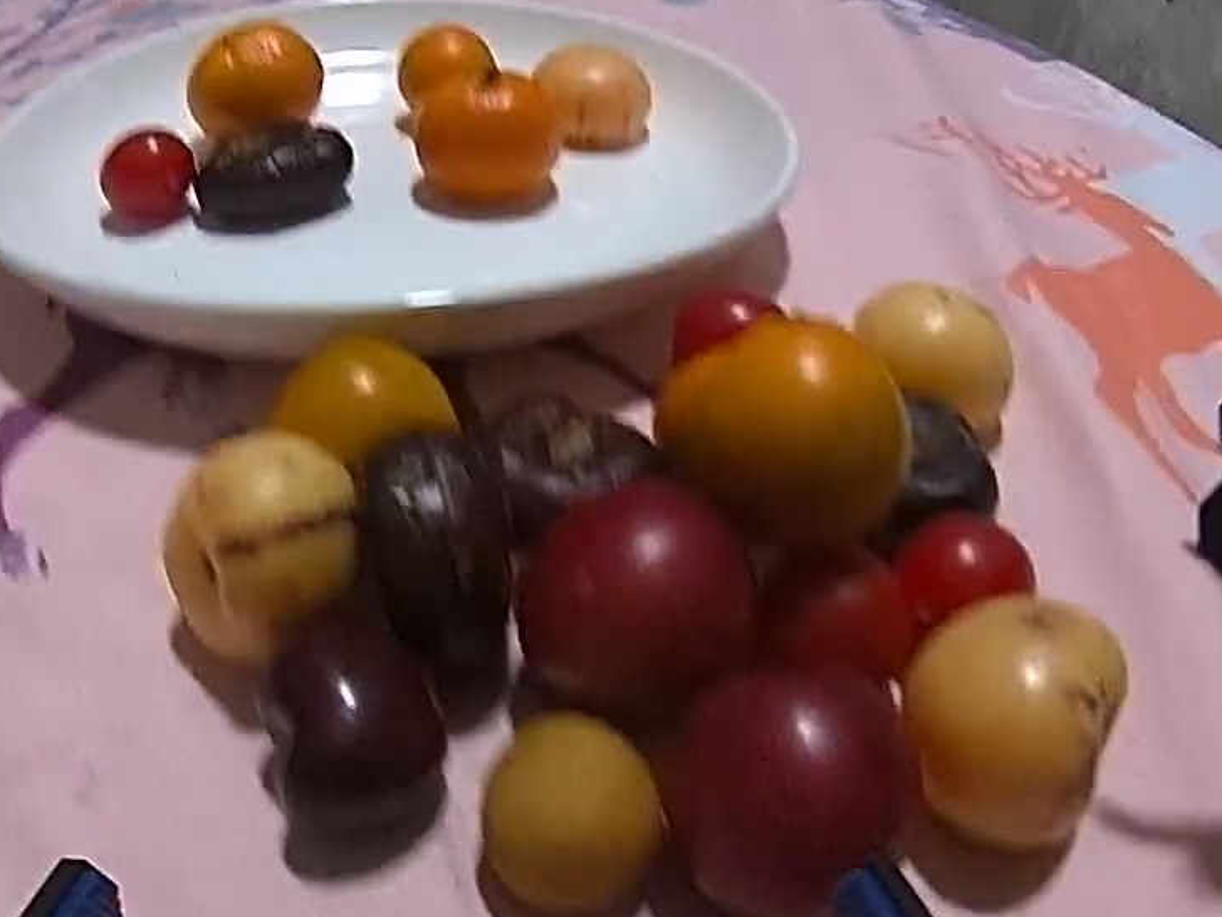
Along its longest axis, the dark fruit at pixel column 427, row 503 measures 4.0 centimetres.
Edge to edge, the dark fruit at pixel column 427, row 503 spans 2.4 centimetres.
